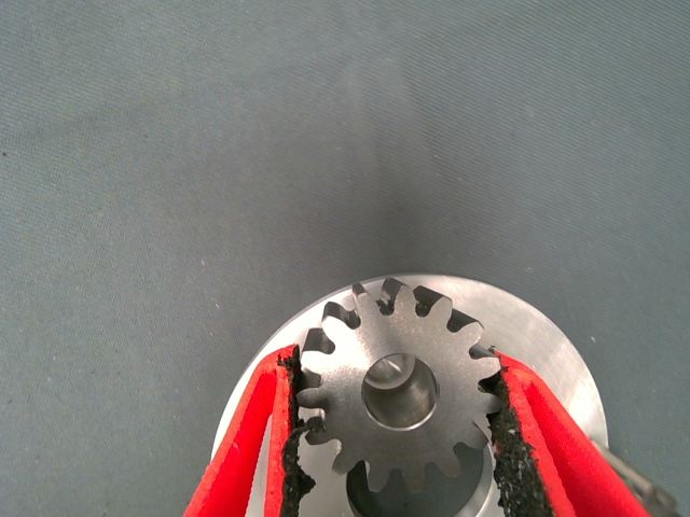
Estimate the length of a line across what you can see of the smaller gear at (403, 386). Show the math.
Actual span ≈ 3.8 cm
Endpoints: (305, 375), (496, 398)
Span in the image = √((496 - 305)² + (398 - 375)²) = 192 px
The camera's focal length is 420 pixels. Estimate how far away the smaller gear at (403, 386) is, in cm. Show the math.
Depth = focal length × actual span / span in the image = 420 × 3.8 / 192 = 8.3 cm
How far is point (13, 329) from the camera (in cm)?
13.1
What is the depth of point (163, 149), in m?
0.132
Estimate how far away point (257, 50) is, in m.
0.133
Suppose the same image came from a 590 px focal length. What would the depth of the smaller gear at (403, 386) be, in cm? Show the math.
Depth = focal length × actual span / span in the image = 590 × 3.8 / 192 = 11.7 cm
